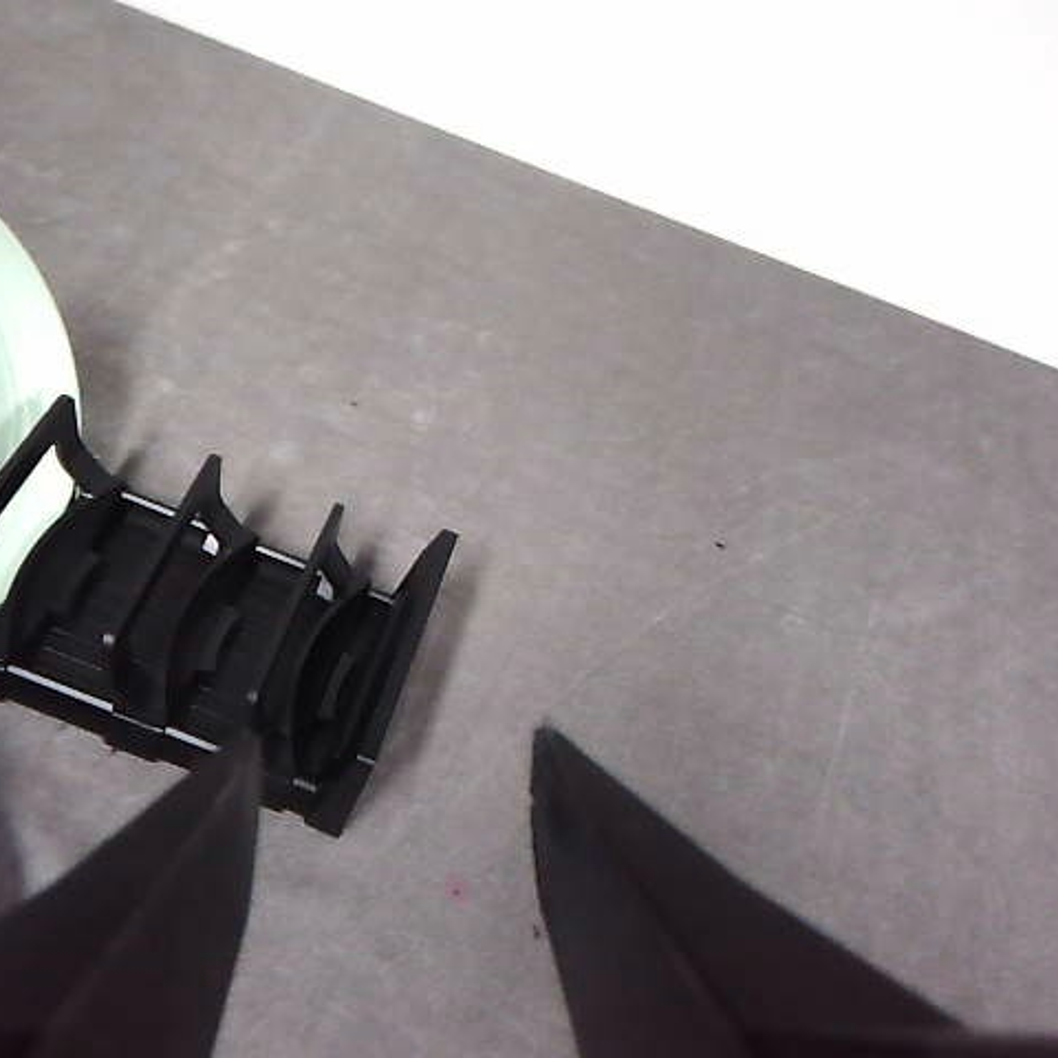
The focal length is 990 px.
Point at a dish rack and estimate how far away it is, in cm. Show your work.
Pixel: (133, 649)
Edges: (122, 748), (220, 481)
Apparent size = sqrt((220 - 122)**2 + (748 - 481)**2) = 284 px
Actual size ~ 12.5 cm
Depth = focal length * actual size / apparent size = 990 * 12.5 / 284 = 43.6 cm
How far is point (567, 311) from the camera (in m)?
0.661
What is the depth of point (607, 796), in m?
0.099
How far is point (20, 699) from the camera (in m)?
0.427
